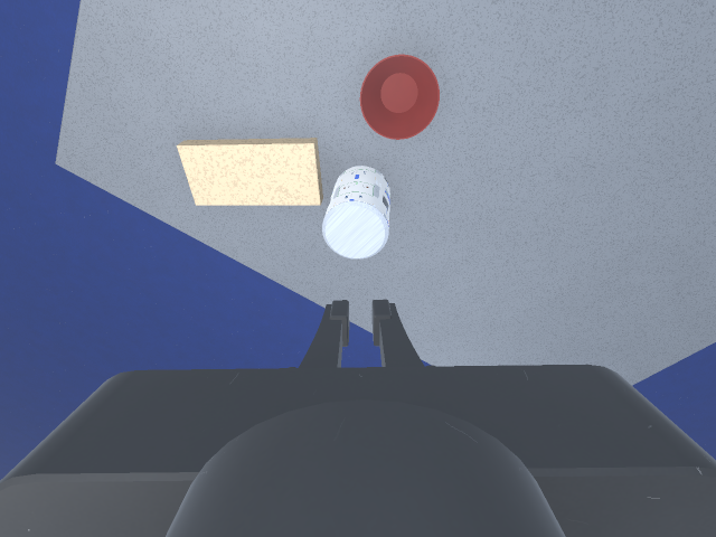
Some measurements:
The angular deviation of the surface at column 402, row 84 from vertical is 90 deg.
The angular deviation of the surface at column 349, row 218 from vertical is 90 deg.
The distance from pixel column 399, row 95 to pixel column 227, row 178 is 235 mm.
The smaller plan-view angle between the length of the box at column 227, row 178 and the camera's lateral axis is 2 deg.
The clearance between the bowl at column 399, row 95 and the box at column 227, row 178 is 70 mm.
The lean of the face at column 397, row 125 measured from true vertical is 33 deg.
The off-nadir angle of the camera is 36 deg.
